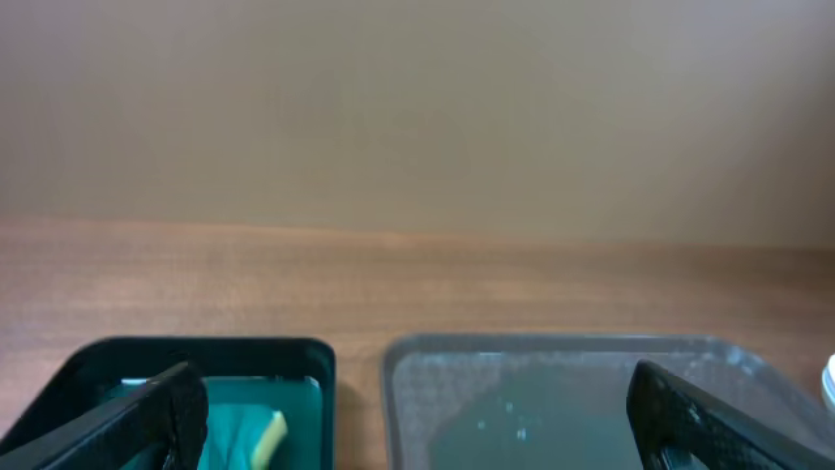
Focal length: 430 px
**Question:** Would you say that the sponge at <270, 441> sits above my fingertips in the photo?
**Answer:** no

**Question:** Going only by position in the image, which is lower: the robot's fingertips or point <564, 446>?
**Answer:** point <564, 446>

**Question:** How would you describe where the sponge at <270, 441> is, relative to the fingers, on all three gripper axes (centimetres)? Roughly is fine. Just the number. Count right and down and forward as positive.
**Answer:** -9, 16, 11

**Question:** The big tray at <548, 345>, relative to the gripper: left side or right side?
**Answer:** right

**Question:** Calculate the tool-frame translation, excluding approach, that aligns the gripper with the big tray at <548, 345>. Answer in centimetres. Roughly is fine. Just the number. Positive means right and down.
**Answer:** 13, 21

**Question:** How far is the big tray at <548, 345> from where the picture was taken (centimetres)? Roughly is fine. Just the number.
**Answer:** 43

